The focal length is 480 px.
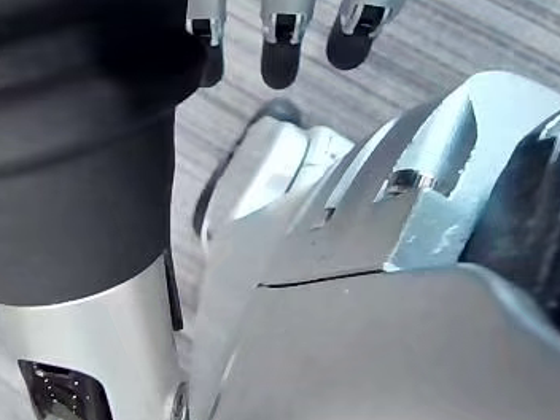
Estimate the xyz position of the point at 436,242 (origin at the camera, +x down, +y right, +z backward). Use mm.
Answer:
(6, 30, -102)

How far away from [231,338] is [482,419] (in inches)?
3.94

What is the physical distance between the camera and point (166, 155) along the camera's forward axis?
0.07 meters

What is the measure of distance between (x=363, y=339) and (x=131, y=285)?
0.05m

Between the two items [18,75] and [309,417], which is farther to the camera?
[309,417]

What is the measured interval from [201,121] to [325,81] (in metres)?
0.15

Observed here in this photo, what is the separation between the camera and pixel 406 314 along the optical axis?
0.313 ft

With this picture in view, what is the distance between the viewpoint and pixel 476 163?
0.10m

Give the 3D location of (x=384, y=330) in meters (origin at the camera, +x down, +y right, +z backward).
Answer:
(0.023, 0.019, -0.098)

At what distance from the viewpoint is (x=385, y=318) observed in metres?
0.10

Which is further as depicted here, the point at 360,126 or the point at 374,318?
the point at 360,126

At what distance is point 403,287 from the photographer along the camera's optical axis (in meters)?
0.10

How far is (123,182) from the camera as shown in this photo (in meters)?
0.06

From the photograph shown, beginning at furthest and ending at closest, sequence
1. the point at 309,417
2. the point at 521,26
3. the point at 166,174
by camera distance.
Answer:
the point at 521,26
the point at 309,417
the point at 166,174

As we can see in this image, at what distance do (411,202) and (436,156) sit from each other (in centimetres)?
1.1

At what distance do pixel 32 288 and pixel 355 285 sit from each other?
71mm

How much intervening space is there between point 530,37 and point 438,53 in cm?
9.3

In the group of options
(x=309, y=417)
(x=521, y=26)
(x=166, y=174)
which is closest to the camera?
(x=166, y=174)

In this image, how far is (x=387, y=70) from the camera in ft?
1.91

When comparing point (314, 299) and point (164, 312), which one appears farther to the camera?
point (314, 299)

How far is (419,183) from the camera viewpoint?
0.355 ft

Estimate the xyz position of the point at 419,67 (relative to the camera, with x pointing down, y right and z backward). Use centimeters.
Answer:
(-16.3, 15.4, -58.1)

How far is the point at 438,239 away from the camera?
0.10 metres
